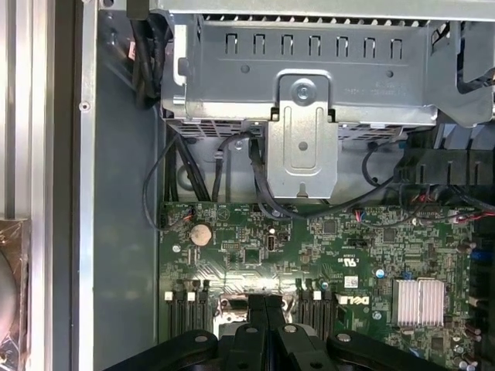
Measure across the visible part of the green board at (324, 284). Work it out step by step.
True size ≈ 30.0 cm
Opposite edges: (159, 270), (466, 296)
Size in pixels = √((466 − 159)² + (296 − 270)²) = 308 px
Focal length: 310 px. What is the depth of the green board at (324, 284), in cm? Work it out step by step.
Distance from the camera = focal length × true size / size in pixels = 310 × 30.0 / 308 = 30.2 cm
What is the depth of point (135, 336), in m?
0.22
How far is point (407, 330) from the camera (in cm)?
29.5
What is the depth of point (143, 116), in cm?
24.4
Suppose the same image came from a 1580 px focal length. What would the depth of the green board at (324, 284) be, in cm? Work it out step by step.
Distance from the camera = focal length × true size / size in pixels = 1580 × 30.0 / 308 = 153.9 cm
